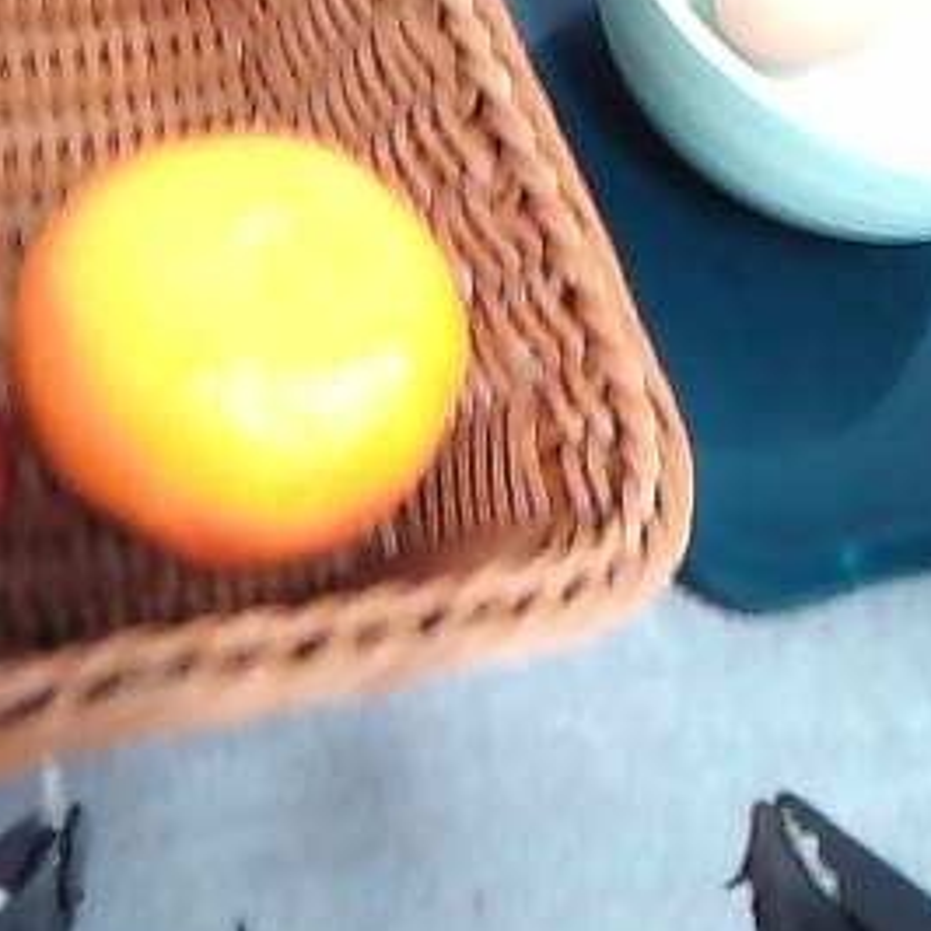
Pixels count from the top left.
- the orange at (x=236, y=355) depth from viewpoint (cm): 24.4
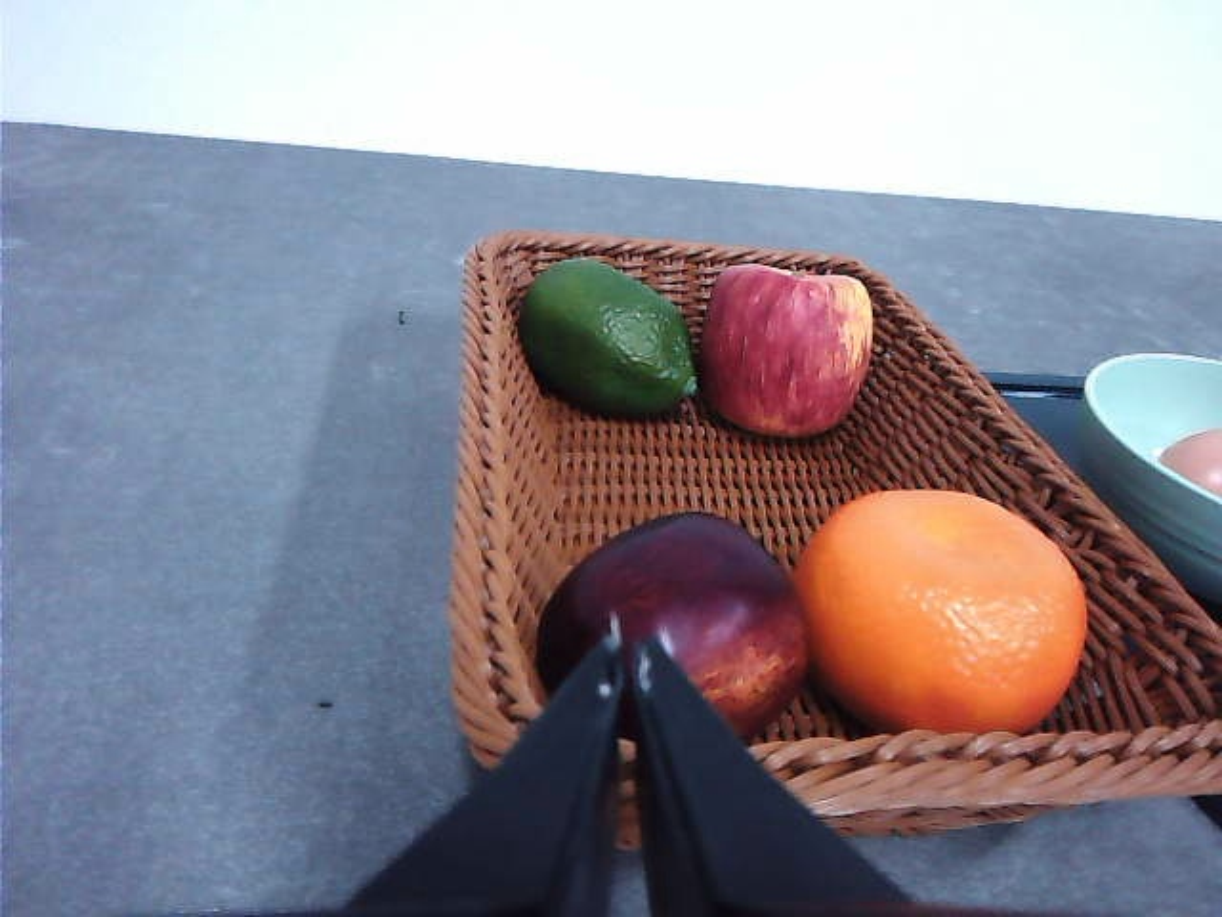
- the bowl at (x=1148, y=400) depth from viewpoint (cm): 38.5
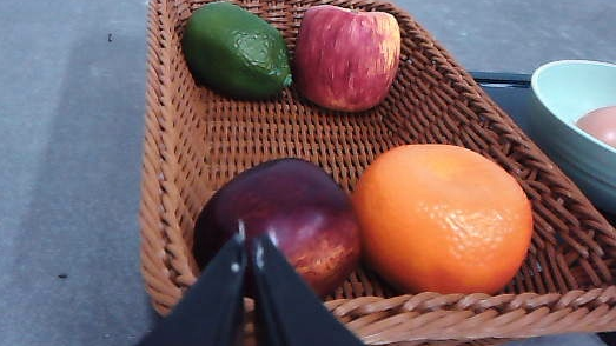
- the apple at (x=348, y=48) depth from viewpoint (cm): 33.5
